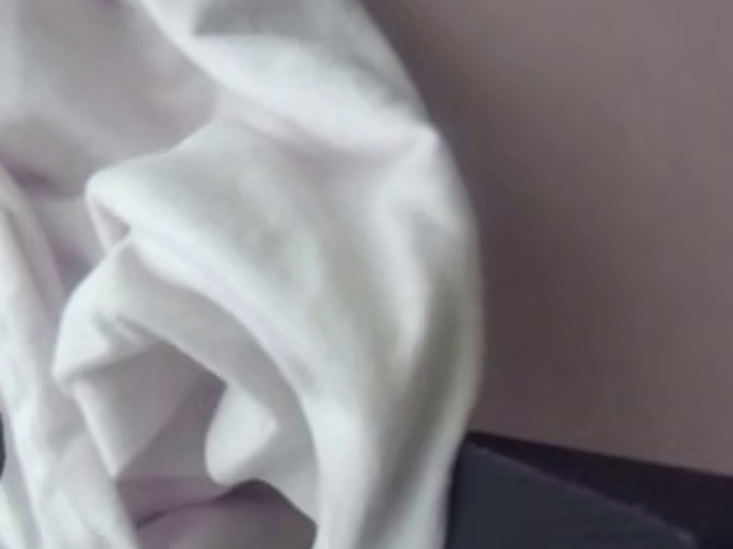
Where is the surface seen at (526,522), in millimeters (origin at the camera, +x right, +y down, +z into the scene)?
(20, 29, 77)

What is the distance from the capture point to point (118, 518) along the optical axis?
128 millimetres

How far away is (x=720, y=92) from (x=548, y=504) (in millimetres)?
182

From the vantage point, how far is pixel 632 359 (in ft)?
0.61

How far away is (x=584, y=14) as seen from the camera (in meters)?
0.20

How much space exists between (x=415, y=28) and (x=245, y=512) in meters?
0.15

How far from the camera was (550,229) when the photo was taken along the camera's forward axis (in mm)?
193

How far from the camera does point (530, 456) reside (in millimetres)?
81

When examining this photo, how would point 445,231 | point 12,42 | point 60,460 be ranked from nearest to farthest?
point 445,231 → point 60,460 → point 12,42

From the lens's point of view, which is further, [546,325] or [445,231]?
[546,325]

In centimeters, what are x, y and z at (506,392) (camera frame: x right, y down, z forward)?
(4.0, 3.2, 18.6)

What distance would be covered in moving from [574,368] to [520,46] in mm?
97

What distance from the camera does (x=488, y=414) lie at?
0.605 ft

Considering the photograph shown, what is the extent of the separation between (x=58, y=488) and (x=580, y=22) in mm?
199

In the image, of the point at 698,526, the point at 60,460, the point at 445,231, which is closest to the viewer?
the point at 698,526

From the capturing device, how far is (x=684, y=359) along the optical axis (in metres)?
0.19

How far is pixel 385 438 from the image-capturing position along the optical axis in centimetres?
9.4

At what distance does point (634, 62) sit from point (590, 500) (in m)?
0.17

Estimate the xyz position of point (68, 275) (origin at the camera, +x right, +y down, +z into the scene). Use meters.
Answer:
(-0.075, 0.000, 0.164)

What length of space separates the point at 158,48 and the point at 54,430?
11.8 cm

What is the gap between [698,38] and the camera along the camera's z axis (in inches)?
8.05

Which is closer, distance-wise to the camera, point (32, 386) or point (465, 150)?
point (32, 386)
